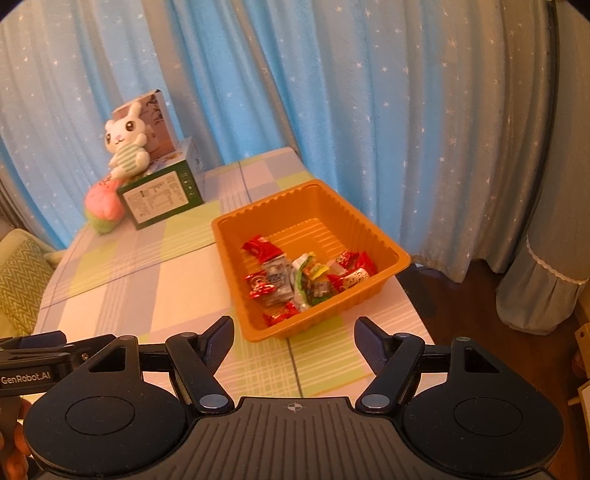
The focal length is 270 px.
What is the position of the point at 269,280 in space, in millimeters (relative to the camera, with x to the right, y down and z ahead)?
(-34, 36, 397)

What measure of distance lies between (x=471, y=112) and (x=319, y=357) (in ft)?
3.08

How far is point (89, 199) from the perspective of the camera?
0.64 m

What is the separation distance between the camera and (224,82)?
0.77 meters

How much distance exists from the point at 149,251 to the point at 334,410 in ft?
2.01

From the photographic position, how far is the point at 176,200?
2.098ft

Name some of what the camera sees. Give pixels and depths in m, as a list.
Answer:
- snacks (306,276): 0.394 m
- tray (390,247): 0.339 m

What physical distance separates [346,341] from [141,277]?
420 millimetres

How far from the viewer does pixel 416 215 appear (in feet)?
3.64

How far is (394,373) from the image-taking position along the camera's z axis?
0.225 feet

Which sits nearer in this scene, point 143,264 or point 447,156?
point 143,264

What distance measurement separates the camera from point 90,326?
16.89 inches

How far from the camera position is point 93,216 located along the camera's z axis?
2.100 ft

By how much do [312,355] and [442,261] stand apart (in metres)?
1.15

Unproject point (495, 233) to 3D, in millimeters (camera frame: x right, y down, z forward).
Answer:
(983, -105, 1088)

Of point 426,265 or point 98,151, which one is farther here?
point 426,265

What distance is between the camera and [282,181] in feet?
2.18

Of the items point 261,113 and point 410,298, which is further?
point 410,298
